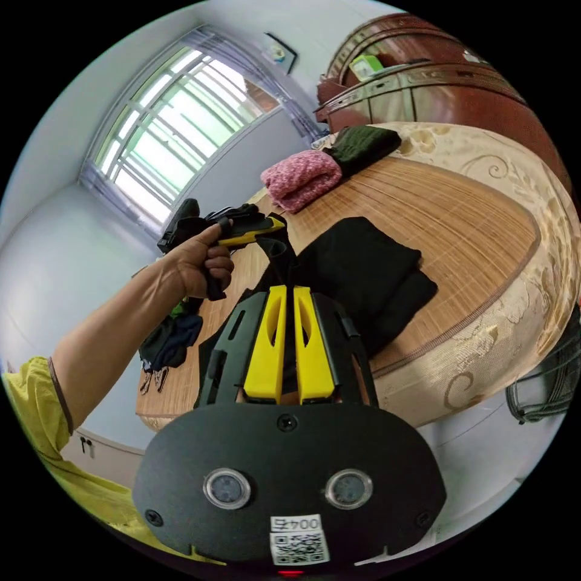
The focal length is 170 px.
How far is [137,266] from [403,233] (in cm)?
278.8

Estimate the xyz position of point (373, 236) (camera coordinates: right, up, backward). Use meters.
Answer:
(0.181, 0.126, -0.324)

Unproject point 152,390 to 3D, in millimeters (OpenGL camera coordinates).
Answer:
(-812, -561, -719)

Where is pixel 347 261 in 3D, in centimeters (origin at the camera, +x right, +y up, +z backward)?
(12.1, 7.0, -33.4)

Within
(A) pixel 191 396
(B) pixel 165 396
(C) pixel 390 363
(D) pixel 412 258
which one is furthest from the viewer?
(B) pixel 165 396

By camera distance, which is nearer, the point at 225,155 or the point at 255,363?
the point at 255,363

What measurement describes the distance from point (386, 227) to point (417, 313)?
0.750 feet

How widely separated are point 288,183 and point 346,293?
50.1cm

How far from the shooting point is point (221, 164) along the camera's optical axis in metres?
1.674

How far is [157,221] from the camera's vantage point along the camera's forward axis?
2.029 m

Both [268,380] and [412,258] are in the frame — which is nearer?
[268,380]

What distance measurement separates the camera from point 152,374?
805 millimetres

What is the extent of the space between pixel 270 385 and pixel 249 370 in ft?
0.038

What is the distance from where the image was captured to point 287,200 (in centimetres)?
63.5

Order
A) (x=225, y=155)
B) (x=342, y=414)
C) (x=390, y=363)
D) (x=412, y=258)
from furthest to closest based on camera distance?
(x=225, y=155), (x=412, y=258), (x=390, y=363), (x=342, y=414)

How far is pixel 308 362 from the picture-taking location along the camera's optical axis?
0.071 meters

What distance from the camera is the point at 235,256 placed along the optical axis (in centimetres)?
82.0

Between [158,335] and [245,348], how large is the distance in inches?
36.24

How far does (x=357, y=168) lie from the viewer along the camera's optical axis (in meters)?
0.544

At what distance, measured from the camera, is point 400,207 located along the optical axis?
1.103ft

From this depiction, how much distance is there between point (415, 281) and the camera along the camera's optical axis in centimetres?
22.7

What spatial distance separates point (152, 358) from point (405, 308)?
1089mm

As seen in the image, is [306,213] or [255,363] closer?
[255,363]
